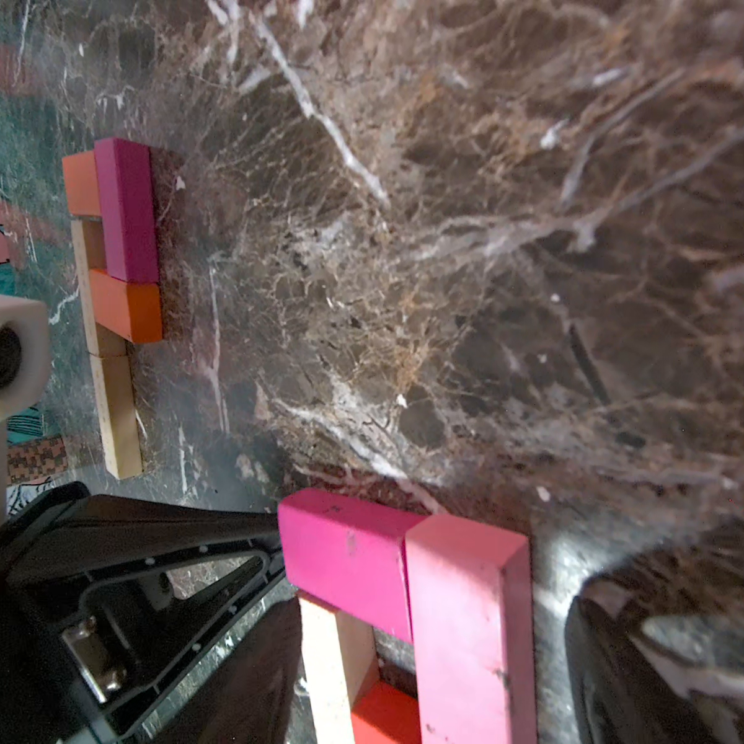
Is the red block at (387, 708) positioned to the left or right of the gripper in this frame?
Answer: left
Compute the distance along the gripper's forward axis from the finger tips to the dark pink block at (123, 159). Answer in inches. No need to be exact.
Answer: approximately 6 in
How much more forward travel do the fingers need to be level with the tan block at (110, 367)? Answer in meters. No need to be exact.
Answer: approximately 0.17 m
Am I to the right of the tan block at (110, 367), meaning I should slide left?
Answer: yes
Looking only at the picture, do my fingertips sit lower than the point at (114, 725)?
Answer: no
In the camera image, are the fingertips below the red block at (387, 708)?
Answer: no
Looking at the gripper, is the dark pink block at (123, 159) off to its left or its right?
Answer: left
